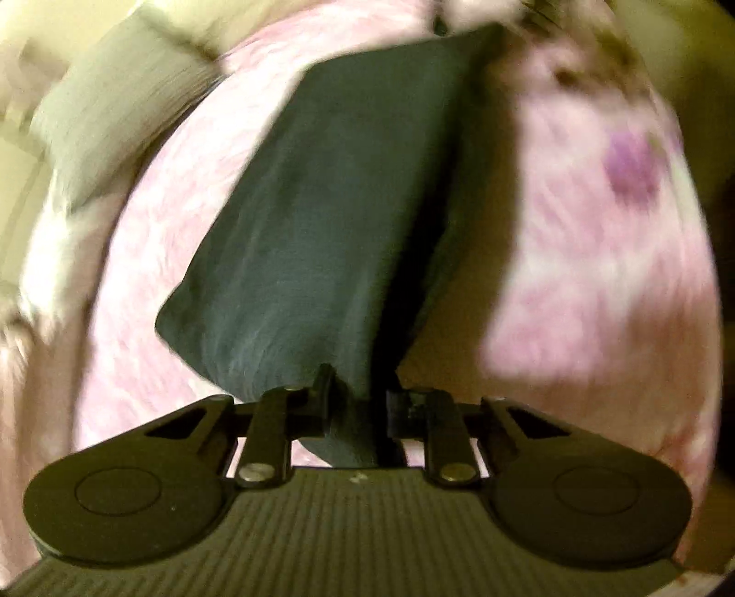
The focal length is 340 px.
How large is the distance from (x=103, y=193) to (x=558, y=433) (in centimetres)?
74.2

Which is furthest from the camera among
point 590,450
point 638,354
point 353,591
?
point 638,354

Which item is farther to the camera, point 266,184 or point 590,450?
point 266,184

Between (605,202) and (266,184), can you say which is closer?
(605,202)

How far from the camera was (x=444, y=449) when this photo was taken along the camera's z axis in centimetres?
7.1

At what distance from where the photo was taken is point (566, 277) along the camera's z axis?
189 mm

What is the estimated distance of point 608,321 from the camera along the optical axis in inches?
6.72

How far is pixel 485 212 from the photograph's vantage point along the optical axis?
21.3 cm

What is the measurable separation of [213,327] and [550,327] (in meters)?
0.260

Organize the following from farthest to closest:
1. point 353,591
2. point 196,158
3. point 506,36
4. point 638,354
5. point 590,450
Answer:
point 196,158, point 506,36, point 638,354, point 590,450, point 353,591

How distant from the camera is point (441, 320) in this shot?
0.221 meters

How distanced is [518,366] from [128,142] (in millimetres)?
708

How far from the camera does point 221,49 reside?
536 millimetres

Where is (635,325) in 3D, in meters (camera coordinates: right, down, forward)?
(0.168, 0.014, 0.161)

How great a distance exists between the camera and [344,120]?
251 millimetres

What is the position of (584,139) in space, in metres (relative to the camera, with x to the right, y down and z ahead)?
(0.157, -0.117, 0.185)

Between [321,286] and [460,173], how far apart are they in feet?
0.383

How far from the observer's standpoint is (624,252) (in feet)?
0.554

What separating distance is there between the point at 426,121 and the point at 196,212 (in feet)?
1.049

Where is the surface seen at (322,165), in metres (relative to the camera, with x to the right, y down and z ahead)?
(-0.033, -0.107, 0.249)

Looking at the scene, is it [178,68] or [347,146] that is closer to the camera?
[347,146]

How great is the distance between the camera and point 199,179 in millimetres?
419

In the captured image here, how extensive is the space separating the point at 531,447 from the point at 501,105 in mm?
246
